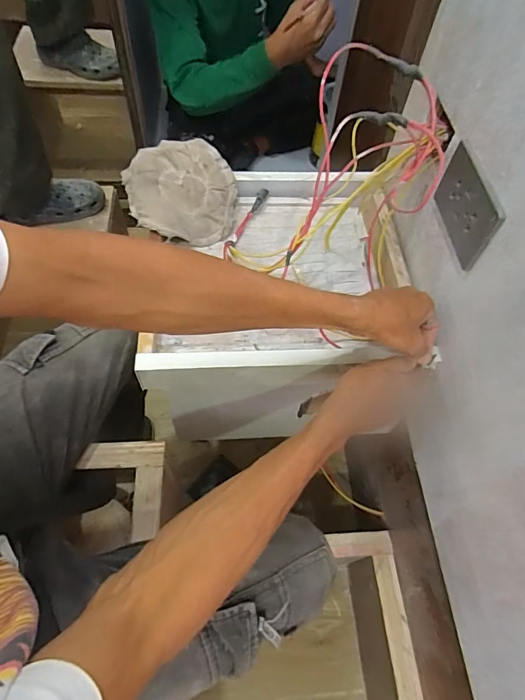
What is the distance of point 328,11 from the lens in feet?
2.685

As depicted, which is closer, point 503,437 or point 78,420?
point 503,437

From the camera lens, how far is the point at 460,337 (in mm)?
478

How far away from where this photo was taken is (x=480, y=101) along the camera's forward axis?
437mm

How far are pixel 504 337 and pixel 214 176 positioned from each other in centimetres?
46.6

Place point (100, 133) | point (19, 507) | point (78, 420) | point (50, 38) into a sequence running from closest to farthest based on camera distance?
point (19, 507) < point (78, 420) < point (50, 38) < point (100, 133)

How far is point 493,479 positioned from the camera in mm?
425

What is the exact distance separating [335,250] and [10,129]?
0.550 metres

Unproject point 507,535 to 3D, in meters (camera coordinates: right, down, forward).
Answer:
(0.234, 0.177, 0.409)

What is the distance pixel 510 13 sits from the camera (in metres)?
0.391

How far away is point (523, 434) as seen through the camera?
0.382 metres

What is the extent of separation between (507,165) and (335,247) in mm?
277

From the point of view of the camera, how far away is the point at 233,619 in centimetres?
40.9

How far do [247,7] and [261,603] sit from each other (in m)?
1.252

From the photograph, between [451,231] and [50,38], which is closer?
[451,231]

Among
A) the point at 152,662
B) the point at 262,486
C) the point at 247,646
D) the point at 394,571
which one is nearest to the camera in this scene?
the point at 152,662

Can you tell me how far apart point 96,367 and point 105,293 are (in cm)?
28.3

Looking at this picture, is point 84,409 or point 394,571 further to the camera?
point 394,571

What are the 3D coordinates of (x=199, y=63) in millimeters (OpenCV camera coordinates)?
(-141, -641, 957)

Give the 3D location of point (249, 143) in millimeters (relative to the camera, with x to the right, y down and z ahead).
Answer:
(-40, -637, 1326)

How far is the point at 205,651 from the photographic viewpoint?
402 mm

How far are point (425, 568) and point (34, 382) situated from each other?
22.96 inches

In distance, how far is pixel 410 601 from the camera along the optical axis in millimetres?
661
